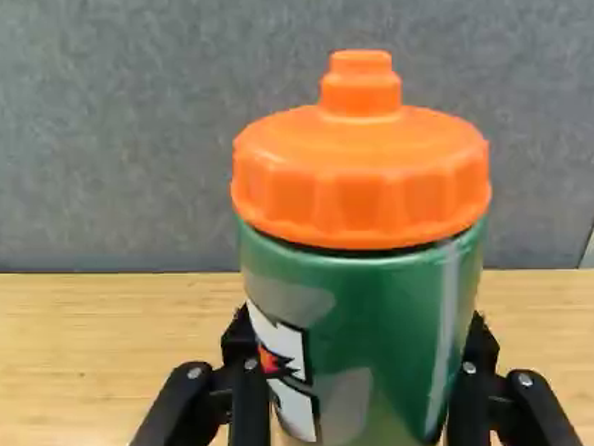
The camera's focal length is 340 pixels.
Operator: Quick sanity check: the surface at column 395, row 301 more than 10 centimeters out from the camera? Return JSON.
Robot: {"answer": false}
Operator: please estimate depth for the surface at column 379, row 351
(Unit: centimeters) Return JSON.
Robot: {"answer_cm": 7.9}
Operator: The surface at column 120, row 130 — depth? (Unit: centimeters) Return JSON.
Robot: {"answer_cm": 41.1}
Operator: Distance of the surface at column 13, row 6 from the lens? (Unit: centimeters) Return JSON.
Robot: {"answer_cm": 36.1}
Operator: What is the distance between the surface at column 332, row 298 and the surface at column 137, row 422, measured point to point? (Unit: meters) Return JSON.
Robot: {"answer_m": 0.296}
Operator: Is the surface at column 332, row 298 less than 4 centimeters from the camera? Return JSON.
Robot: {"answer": false}
